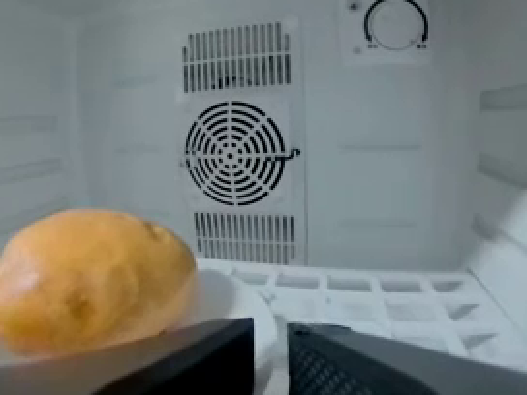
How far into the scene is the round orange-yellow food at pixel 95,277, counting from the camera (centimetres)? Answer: 9.3
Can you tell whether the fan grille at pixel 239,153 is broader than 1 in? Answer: Yes.
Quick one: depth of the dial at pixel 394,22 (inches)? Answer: 7.2
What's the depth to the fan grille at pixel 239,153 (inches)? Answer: 8.3
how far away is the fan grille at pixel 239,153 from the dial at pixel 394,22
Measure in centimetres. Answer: 14.7
